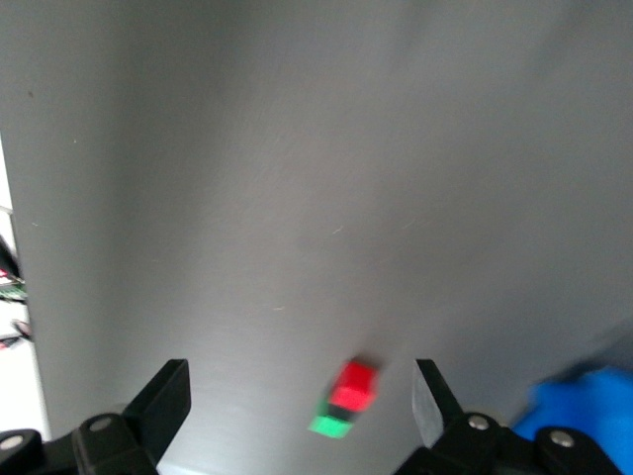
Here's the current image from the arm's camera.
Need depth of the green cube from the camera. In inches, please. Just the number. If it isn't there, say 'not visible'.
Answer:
17.8
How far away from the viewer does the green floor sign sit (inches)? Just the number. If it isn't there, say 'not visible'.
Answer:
not visible
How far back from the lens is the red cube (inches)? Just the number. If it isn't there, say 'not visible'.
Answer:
16.2
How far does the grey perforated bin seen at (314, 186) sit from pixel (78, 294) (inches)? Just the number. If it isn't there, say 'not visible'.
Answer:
not visible
